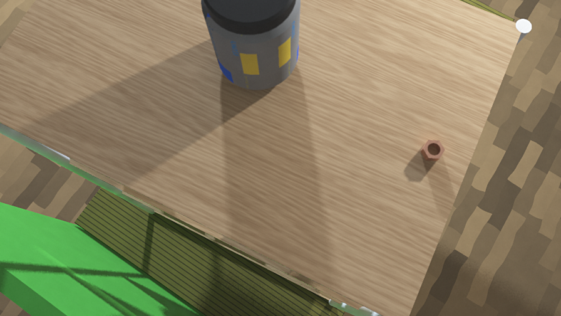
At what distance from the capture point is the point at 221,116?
0.408 m

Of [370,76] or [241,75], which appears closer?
[241,75]

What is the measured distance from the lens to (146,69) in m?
0.421

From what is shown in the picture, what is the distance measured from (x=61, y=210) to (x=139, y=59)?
4.874 feet

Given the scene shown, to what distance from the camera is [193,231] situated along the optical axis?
0.977 meters

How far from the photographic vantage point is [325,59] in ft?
1.382

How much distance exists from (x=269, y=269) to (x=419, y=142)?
2.047 feet

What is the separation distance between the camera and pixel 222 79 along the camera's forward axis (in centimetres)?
41.7

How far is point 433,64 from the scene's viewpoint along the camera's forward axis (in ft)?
1.372

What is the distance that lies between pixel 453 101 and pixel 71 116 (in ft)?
1.122

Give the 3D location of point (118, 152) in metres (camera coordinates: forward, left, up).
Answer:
(0.400, 0.142, 0.005)

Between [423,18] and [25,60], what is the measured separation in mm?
374

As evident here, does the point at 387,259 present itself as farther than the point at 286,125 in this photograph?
No

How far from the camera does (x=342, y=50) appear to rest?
1.389 ft

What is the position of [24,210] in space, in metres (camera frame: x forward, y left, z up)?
(0.820, 0.458, -0.095)

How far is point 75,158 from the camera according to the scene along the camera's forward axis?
1.309 ft

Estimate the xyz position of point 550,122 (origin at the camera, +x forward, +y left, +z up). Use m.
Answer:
(1.774, -1.048, 0.137)

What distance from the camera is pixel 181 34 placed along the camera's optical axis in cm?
43.1

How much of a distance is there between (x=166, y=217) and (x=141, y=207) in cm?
8.2

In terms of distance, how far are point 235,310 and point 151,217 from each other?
0.268 m

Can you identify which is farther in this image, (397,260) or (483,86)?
(483,86)

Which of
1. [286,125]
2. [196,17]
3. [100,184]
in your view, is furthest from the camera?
[100,184]

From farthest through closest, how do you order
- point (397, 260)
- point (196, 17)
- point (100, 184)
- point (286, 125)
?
point (100, 184)
point (196, 17)
point (286, 125)
point (397, 260)
